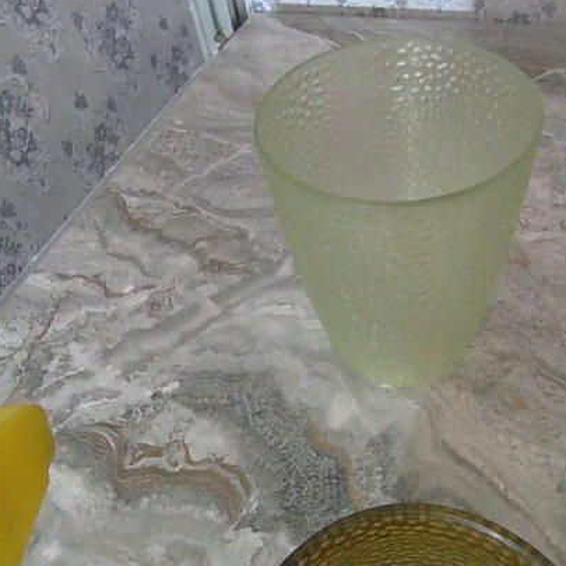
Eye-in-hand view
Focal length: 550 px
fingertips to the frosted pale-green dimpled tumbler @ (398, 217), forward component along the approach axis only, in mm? 49
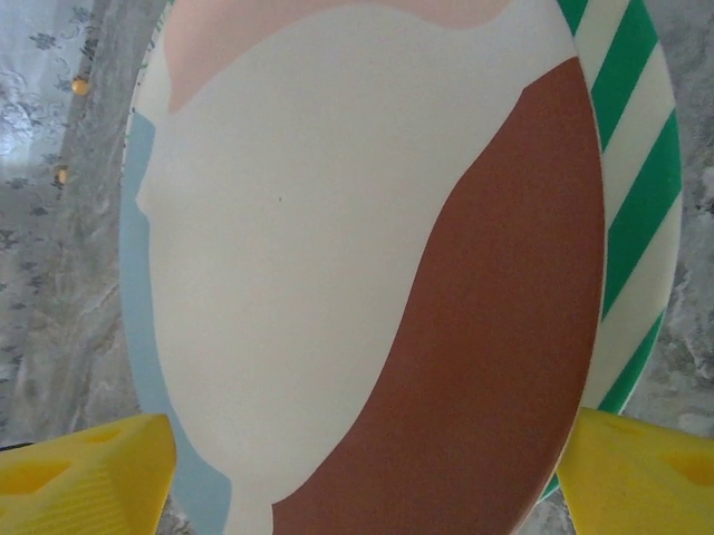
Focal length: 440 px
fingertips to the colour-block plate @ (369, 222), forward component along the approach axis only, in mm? 67
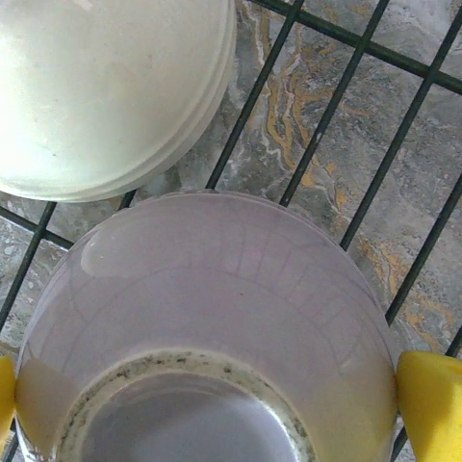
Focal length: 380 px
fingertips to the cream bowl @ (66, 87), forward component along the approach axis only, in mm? 18
